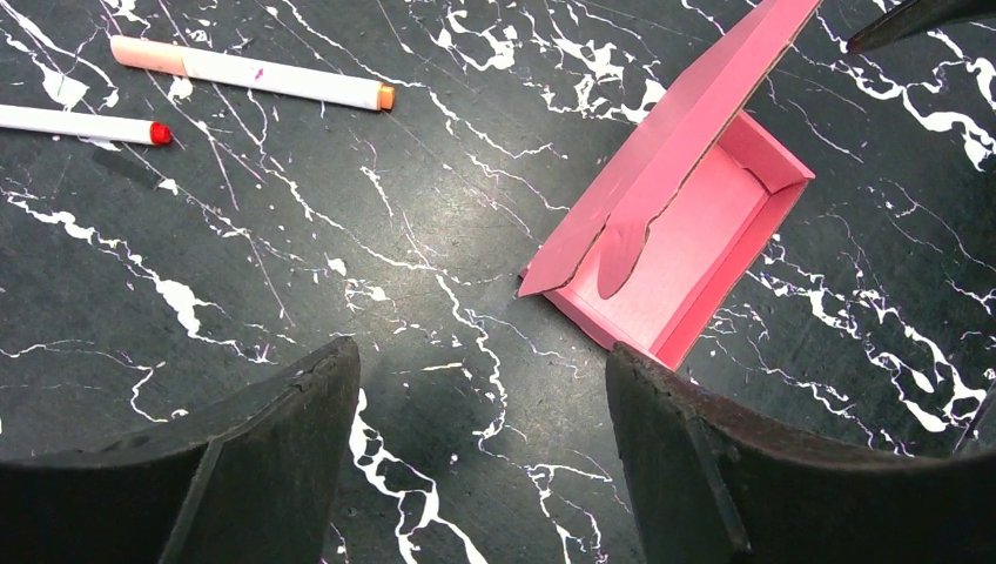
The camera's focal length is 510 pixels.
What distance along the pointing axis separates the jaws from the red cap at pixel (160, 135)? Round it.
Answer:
11 centimetres
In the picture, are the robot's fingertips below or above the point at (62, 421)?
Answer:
Above
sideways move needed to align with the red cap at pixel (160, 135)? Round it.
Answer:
Left by 14 centimetres
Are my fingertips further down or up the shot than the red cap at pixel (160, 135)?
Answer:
Down
